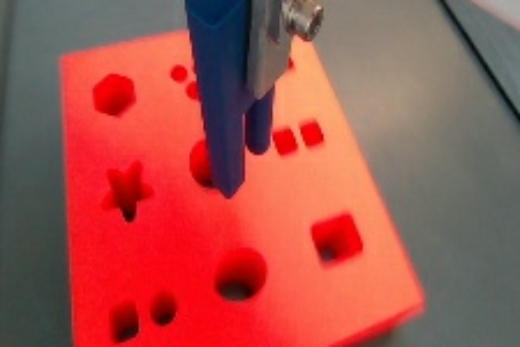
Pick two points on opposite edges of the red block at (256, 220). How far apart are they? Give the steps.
True size ≈ 23.4 cm
Opposite edges: (67, 231), (388, 213)
Size in pixels = √((388 - 67)² + (231 - 213)²) = 322 px
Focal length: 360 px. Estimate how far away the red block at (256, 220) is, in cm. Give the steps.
Depth = focal length × true size / size in pixels = 360 × 23.4 / 322 = 26.2 cm
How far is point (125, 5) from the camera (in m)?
0.424
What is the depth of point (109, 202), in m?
0.268
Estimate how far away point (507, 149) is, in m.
0.375
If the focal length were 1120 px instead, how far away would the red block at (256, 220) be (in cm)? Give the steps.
Depth = focal length × true size / size in pixels = 1120 × 23.4 / 322 = 81.4 cm
